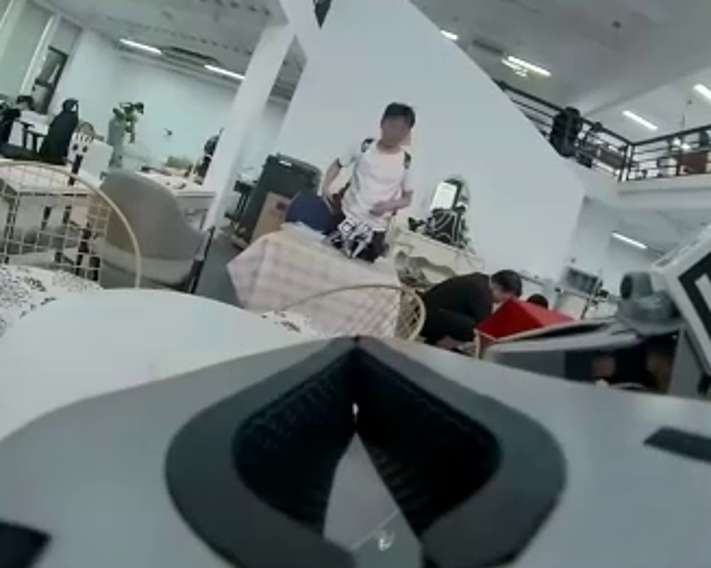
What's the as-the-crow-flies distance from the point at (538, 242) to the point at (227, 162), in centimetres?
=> 377.1
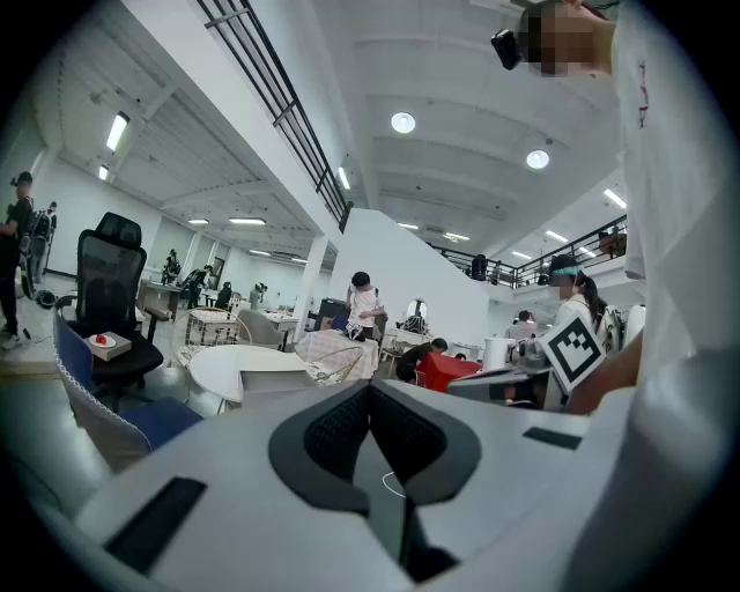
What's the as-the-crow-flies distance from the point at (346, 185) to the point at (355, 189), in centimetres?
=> 39.6
